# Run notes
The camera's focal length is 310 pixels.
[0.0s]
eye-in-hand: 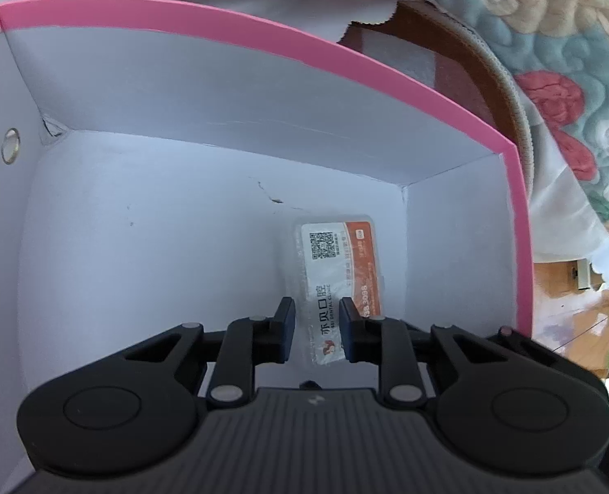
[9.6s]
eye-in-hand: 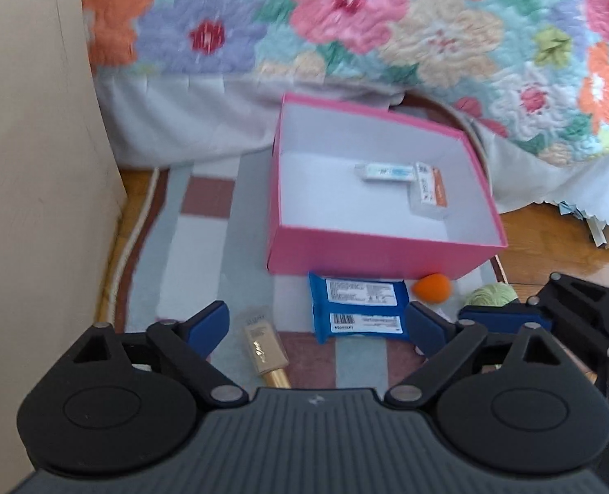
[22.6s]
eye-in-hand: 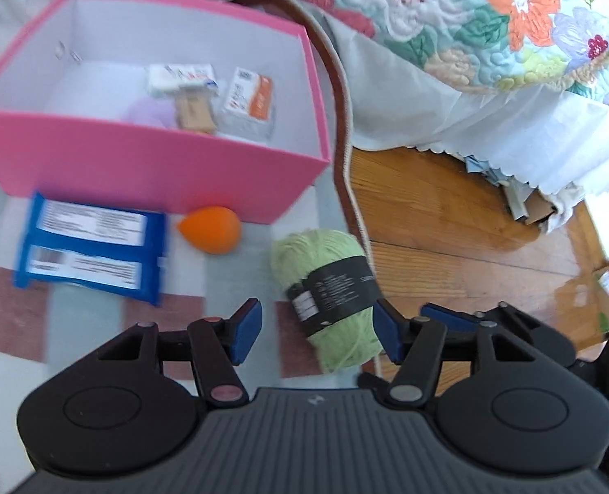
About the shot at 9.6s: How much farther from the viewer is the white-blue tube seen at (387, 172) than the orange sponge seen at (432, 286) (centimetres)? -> The additional distance from the camera to the white-blue tube seen at (387, 172), beyond the orange sponge seen at (432, 286), is 6.4 centimetres.
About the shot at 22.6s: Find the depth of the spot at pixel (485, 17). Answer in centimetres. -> The distance between the camera and the spot at pixel (485, 17) comes out to 21.2 centimetres.
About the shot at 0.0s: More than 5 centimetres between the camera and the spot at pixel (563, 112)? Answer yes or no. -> yes
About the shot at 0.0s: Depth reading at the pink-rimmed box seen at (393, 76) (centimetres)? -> The distance between the lens and the pink-rimmed box seen at (393, 76) is 11.0 centimetres.
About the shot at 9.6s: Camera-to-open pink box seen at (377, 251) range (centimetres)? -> The open pink box seen at (377, 251) lies at roughly 30.6 centimetres from the camera.
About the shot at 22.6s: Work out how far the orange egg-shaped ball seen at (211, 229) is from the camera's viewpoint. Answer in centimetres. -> The distance between the camera and the orange egg-shaped ball seen at (211, 229) comes out to 23.3 centimetres.
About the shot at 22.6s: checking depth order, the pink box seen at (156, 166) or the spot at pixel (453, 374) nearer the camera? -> In the depth comparison of the pink box seen at (156, 166) and the spot at pixel (453, 374), the closer one is the pink box seen at (156, 166).
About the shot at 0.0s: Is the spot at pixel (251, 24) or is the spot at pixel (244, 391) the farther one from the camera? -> From the camera's viewpoint, the farther of the spot at pixel (251, 24) and the spot at pixel (244, 391) is the spot at pixel (251, 24).
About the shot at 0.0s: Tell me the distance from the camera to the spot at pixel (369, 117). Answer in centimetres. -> Measured from the camera, the spot at pixel (369, 117) is 14.2 centimetres away.
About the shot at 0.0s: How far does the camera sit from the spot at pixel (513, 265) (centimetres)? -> The spot at pixel (513, 265) sits 15.2 centimetres from the camera.
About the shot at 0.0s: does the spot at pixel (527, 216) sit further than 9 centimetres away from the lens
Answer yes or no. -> yes
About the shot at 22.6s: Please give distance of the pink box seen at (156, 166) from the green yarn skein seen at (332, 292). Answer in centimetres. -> The actual distance between the pink box seen at (156, 166) and the green yarn skein seen at (332, 292) is close to 15.4 centimetres.
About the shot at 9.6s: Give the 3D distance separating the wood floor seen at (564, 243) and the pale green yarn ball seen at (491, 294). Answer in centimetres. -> The distance from the wood floor seen at (564, 243) to the pale green yarn ball seen at (491, 294) is 45.4 centimetres.
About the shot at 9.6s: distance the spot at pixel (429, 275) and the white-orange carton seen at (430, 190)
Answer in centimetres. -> distance from the spot at pixel (429, 275) to the white-orange carton seen at (430, 190) is roughly 14.1 centimetres
